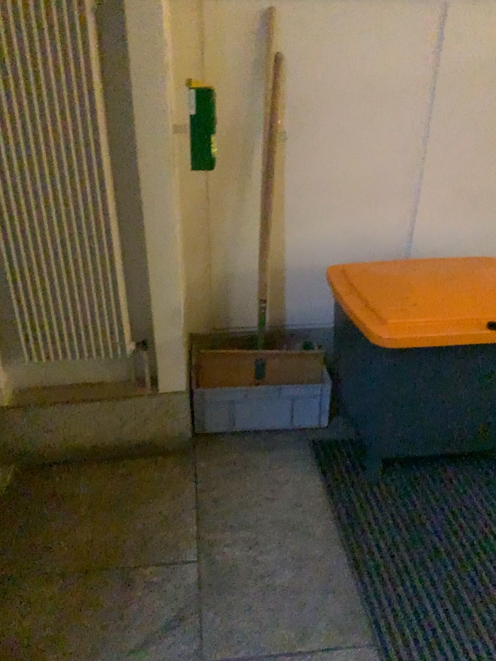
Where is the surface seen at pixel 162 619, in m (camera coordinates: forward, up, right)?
(1.58, -0.86, -0.24)

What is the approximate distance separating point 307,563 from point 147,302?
105cm

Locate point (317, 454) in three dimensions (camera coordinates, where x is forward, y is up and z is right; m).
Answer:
(2.24, -0.54, 0.29)

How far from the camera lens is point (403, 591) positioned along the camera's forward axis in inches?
66.1

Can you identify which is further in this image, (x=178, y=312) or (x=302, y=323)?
(x=302, y=323)

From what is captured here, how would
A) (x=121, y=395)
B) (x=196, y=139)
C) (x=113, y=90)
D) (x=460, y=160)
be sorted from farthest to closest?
1. (x=460, y=160)
2. (x=121, y=395)
3. (x=196, y=139)
4. (x=113, y=90)

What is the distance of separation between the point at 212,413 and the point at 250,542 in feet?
2.03

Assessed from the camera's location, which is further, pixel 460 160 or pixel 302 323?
pixel 302 323

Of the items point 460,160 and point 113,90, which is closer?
point 113,90

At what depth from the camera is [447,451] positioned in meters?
2.13

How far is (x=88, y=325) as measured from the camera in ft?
6.61

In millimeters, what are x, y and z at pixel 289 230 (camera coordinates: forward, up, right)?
(2385, 407, 184)

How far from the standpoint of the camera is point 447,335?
1.75m

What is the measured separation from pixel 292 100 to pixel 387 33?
424 millimetres

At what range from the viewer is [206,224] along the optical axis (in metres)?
2.37

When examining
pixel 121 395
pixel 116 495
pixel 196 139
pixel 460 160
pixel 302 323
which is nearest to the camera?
pixel 196 139

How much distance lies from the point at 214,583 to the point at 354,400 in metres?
0.79

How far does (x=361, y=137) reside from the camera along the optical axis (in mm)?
2229

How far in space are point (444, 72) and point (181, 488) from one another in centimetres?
190

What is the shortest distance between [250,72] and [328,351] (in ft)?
3.71

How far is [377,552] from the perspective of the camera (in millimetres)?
1804

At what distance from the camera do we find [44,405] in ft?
6.92

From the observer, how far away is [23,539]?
72.6 inches
